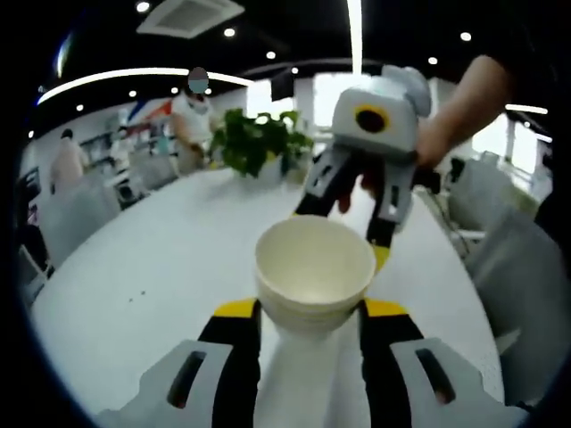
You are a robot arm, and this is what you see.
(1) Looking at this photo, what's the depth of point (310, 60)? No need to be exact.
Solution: approximately 3.4 m
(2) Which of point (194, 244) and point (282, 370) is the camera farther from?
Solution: point (194, 244)
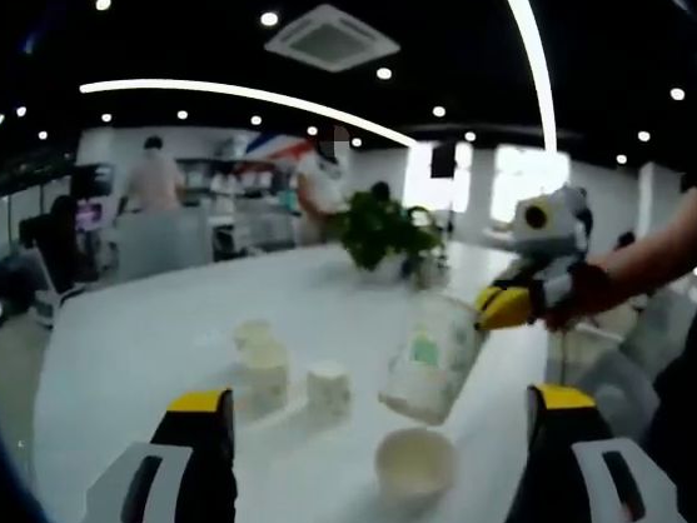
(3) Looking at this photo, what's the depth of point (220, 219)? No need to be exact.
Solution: approximately 2.8 m
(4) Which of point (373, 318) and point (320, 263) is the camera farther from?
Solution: point (320, 263)
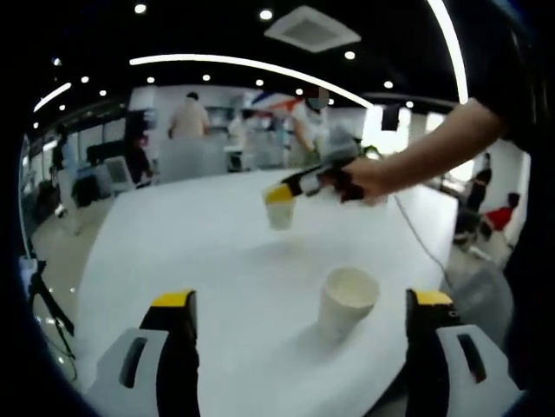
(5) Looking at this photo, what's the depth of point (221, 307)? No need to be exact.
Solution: approximately 0.3 m
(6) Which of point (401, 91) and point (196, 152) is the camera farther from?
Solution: point (401, 91)
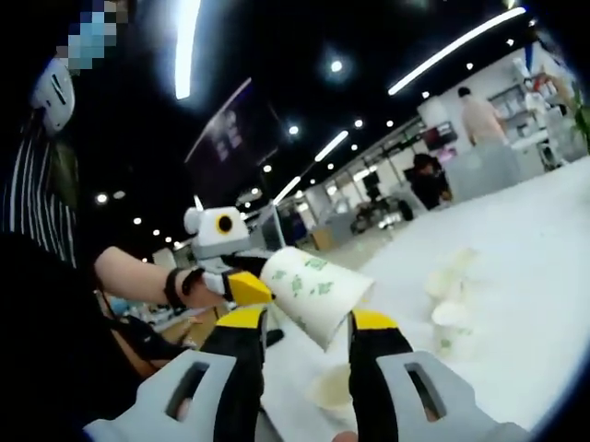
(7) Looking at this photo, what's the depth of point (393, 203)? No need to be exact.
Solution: approximately 5.0 m
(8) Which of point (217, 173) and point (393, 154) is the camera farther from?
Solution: point (393, 154)
